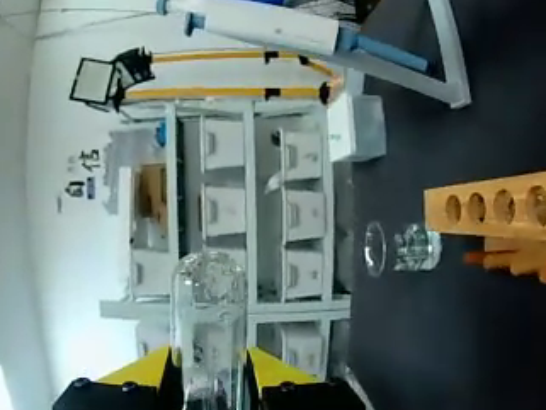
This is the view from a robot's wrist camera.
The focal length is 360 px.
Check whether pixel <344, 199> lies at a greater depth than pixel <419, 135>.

yes

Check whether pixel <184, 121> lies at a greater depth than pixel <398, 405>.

yes

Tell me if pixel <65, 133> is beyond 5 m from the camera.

no

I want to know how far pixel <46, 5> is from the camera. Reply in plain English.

2.26 m from the camera.

